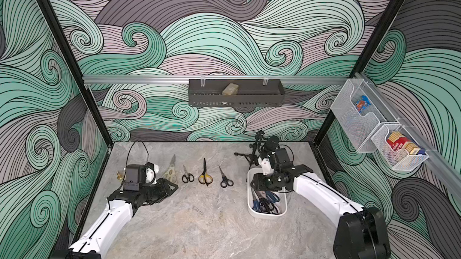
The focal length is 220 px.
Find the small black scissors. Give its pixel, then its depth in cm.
(187, 177), 108.2 cm
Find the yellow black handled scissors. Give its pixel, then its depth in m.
(205, 177), 1.073 m
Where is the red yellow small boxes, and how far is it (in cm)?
(397, 141), 67.5 cm
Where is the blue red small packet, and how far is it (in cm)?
(361, 105), 85.6 cm
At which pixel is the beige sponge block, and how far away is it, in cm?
(231, 89), 92.7 cm
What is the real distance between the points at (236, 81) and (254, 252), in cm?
71.8
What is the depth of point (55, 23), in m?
0.792
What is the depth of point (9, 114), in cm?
63.2
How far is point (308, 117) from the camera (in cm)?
115.6
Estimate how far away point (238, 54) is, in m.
0.904
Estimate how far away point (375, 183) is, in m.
0.864
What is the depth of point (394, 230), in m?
0.776
